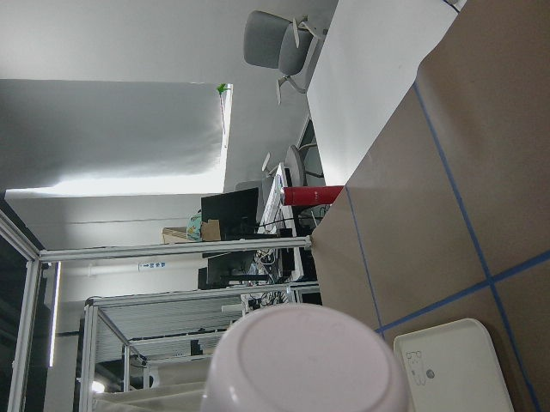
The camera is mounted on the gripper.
the spot at [349, 63] z distance from camera: 131 cm
the spot at [105, 251] distance from lens: 131 cm
distance camera to the spot at [327, 86]: 152 cm
distant one of the spot at [375, 251], the spot at [26, 251]: The spot at [26, 251]
camera depth of the spot at [394, 53]: 104 cm
the spot at [477, 309] distance to camera: 63 cm
measured distance the spot at [105, 251] to the spot at [327, 86]: 99 cm
